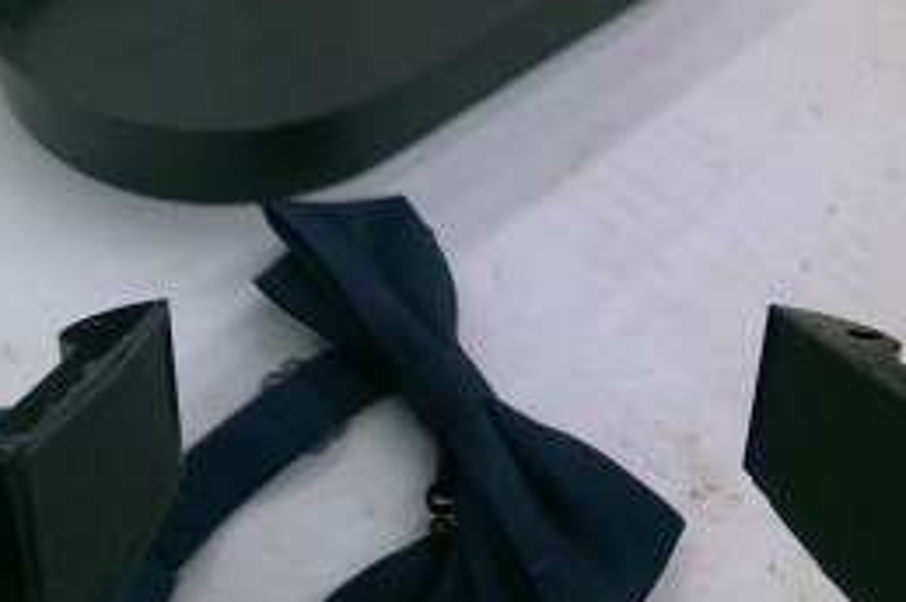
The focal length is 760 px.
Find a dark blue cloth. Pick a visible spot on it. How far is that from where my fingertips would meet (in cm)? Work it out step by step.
Where the fingertips would meet: pixel (453, 358), depth ≈ 11.4 cm
Dark blue cloth: pixel (543, 547), depth ≈ 15.2 cm
Ahead = object depth - fingertip depth = 15.2 - 11.4 = 3.8 cm
Right of the fingertips ≈ 2.2 cm
Down from the fingertips ≈ 4.1 cm
Distance = √(ahead² + right² + down²) = √(3.8² + 2.2² + 4.1²) = 6.0 cm
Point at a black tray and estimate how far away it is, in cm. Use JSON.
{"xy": [243, 36], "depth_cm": 25.6}
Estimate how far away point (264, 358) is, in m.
0.193
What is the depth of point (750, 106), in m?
0.259
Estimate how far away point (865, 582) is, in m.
0.079
